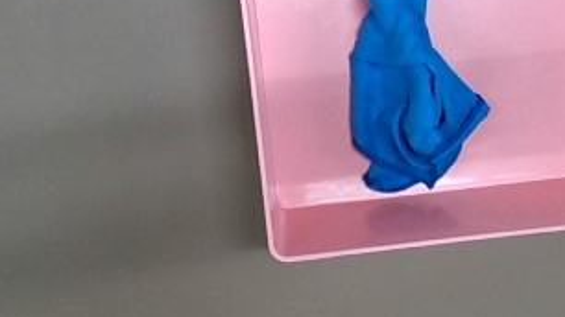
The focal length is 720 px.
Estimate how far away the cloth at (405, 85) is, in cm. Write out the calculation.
Physical size ~ 9.6 cm
Edge pixels: (352, 87), (466, 83)
Size in the image = sqrt((466 - 352)**2 + (87 - 83)**2) = 114 px
Distance from the camera = focal length * physical size / size in the image = 720 * 9.6 / 114 = 60.6 cm
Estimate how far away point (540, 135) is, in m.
0.635
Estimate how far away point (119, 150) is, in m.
0.633
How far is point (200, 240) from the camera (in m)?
0.650
